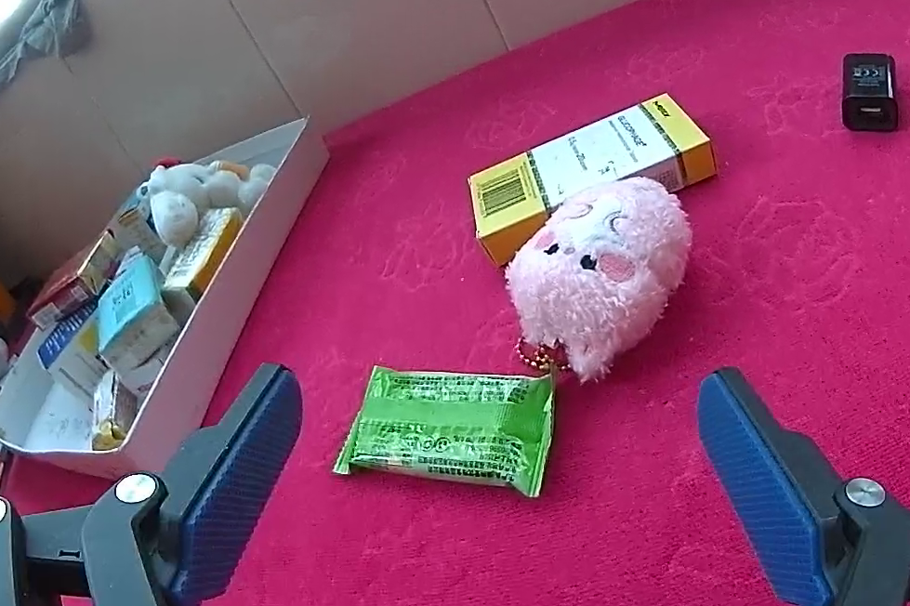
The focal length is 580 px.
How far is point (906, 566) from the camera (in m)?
0.051
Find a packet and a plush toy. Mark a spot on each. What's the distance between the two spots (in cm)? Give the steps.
Packet: at (436, 426), depth ≈ 20.5 cm
Plush toy: at (590, 283), depth ≈ 19.1 cm
Gap in the image plane ≈ 7.7 cm
Depth gap = 20.5 − 19.1 = 1.4 cm
Distance = √(gap in the image plane² + depth gap²) = √(7.7² + 1.4²) = 7.8 cm
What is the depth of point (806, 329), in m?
0.181
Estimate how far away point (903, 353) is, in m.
0.155
